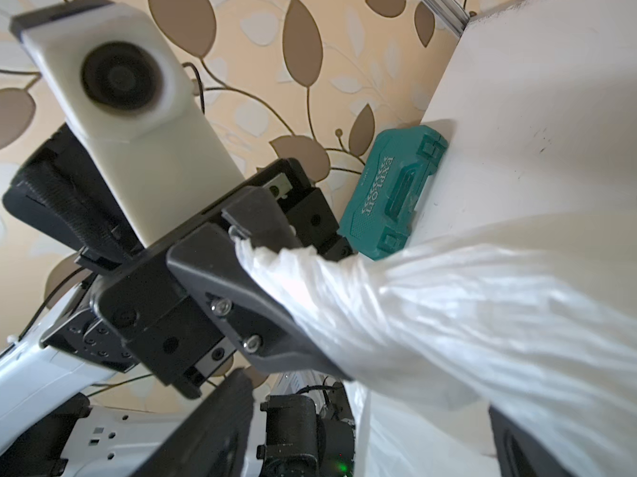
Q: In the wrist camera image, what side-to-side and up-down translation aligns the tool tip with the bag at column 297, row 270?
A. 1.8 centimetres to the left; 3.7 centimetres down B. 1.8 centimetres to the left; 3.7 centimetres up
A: B.
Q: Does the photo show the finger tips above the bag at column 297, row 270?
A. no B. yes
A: A.
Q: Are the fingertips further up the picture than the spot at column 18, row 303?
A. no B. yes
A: A.
